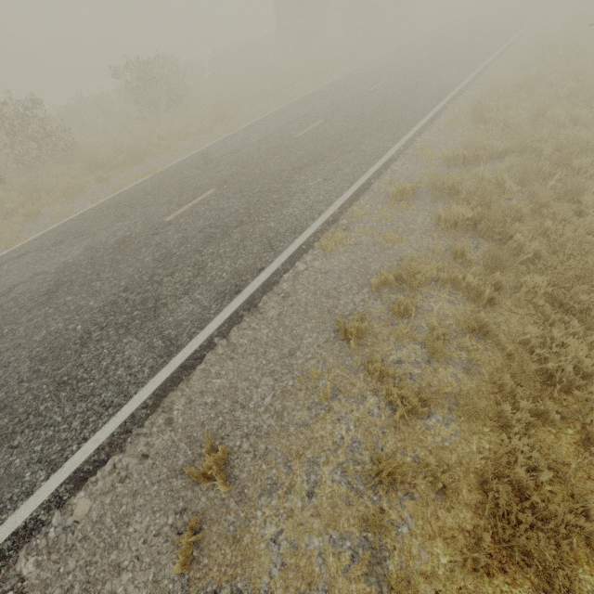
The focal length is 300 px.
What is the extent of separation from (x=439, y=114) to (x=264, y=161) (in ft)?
21.7

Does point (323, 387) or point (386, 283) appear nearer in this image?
point (323, 387)

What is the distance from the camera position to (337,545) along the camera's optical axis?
287 cm

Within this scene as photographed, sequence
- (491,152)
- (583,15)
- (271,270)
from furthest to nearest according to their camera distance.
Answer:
(583,15) → (491,152) → (271,270)

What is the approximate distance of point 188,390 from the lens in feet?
14.1

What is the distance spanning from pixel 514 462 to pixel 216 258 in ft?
18.4

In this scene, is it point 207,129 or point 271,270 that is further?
point 207,129

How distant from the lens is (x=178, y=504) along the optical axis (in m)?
3.31

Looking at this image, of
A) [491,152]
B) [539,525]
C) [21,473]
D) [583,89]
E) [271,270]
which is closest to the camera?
[539,525]

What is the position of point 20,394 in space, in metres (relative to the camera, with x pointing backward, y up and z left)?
(-4.41, -1.45, 4.10)

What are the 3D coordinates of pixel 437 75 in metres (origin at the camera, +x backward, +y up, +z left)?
(-13.71, 10.22, -6.49)

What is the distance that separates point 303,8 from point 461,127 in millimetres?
25558

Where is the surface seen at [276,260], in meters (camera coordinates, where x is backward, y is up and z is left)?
(-5.90, 0.73, 0.42)

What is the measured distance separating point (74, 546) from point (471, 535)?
4105 mm

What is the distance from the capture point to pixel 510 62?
14.3m

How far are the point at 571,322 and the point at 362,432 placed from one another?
3.28 meters

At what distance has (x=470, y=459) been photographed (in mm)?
3283

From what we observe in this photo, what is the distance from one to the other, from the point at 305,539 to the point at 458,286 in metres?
4.13

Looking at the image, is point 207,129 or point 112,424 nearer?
point 112,424

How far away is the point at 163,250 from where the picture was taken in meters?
6.59

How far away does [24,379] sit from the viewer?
15.1ft

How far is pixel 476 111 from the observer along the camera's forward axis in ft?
31.2

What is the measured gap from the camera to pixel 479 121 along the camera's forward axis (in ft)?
32.0
